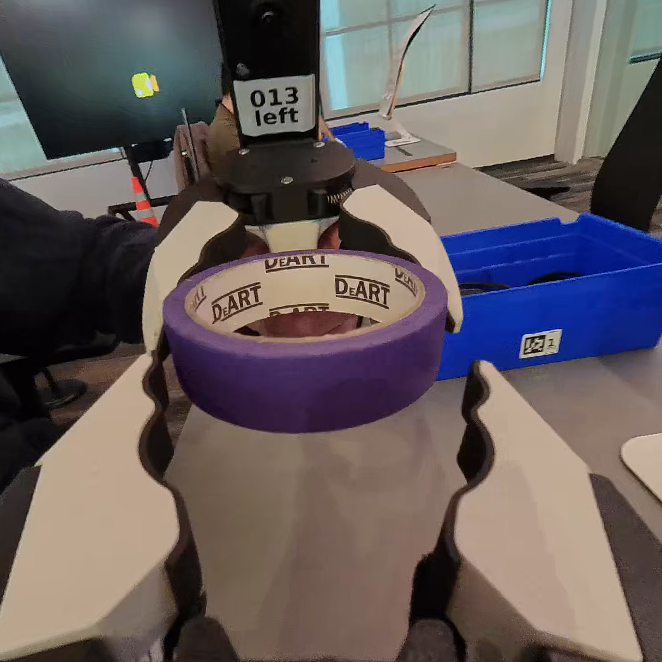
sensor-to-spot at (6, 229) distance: 38.4 cm
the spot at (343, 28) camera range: 474.0 cm
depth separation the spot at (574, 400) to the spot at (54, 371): 183.1 cm
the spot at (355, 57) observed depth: 484.4 cm
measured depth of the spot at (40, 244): 40.0 cm
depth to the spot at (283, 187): 22.3 cm
